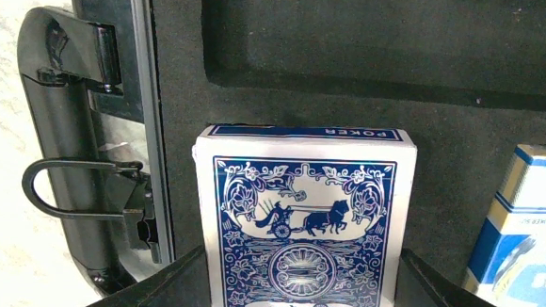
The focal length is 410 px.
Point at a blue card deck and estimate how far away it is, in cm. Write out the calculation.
Location: (304, 187)
Endpoints: (206, 245), (399, 250)
Size in the image = √((399 − 206)² + (250 − 245)²) = 193 px
Physical size ≈ 6.2 cm
Distance = focal length × physical size ÷ size in the image = 410 × 6.2 ÷ 193 = 13.2 cm
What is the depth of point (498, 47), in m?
0.14
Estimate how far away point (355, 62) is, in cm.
14.2
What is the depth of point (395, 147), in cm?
11.5
